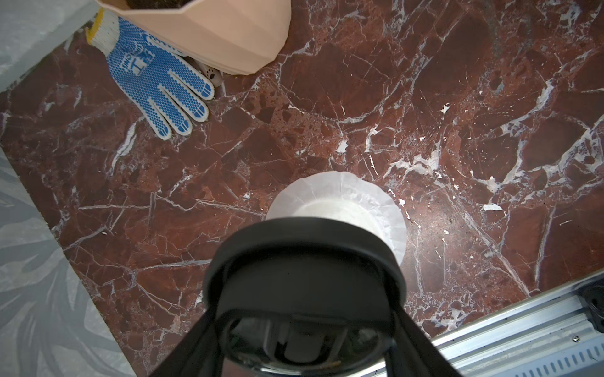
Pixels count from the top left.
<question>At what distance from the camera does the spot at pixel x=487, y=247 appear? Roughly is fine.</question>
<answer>33 centimeters</answer>
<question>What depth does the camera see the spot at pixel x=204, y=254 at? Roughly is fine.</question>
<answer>37 centimeters</answer>
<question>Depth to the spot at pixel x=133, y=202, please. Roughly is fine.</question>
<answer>38 centimeters</answer>
